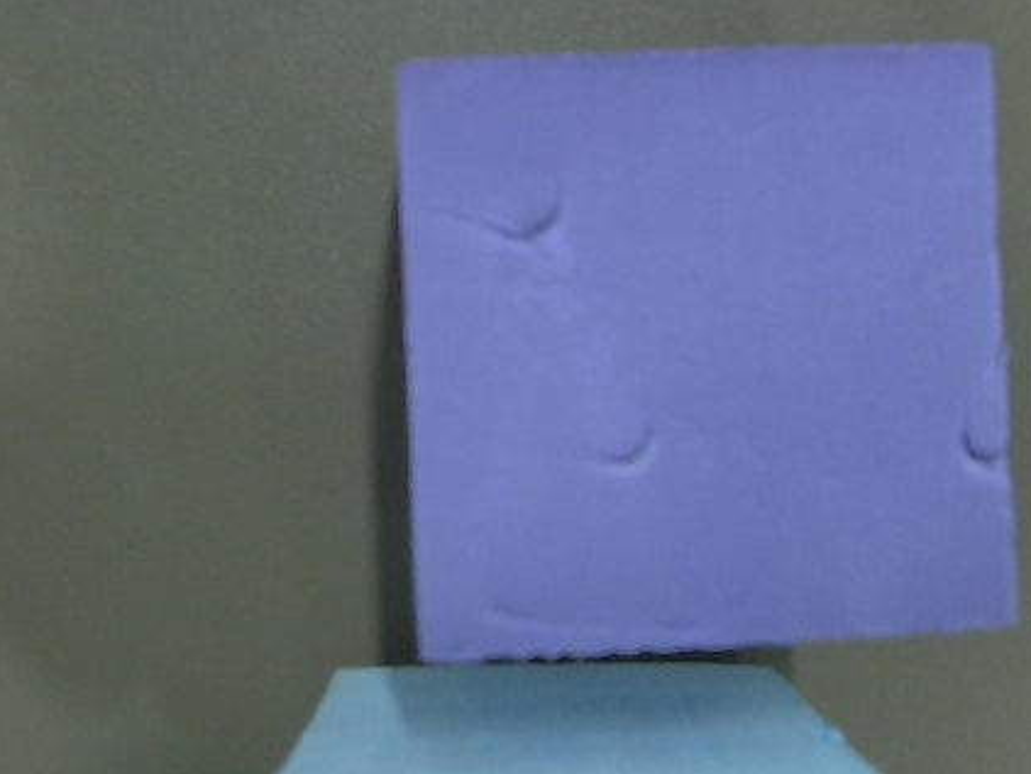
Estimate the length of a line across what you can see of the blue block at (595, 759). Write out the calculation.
Physical size ~ 5.7 cm
Edges: (287, 759), (863, 759)
Size in the image = 863 - 287 = 576 px
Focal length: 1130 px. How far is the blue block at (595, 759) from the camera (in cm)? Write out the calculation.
Depth = focal length * physical size / size in the image = 1130 * 5.7 / 576 = 11.2 cm
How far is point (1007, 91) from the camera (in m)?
0.17
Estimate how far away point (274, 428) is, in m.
0.16
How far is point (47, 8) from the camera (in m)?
0.16
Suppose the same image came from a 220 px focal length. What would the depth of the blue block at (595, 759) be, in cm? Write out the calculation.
Depth = focal length * physical size / size in the image = 220 * 5.7 / 576 = 2.2 cm
